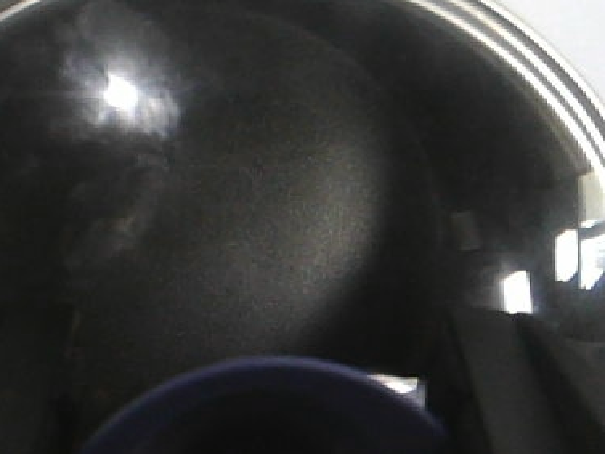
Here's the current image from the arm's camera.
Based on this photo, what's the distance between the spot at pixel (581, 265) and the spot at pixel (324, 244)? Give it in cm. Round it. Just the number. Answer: 7
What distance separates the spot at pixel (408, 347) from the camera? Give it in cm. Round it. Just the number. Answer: 22
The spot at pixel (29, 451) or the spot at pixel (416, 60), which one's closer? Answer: spot at pixel (29, 451)
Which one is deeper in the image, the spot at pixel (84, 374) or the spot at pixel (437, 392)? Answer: spot at pixel (84, 374)
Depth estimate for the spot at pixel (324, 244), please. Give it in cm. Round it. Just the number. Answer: 23
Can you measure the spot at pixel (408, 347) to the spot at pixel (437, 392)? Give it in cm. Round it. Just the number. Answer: 11
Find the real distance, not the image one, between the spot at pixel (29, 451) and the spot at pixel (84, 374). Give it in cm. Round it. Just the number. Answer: 14
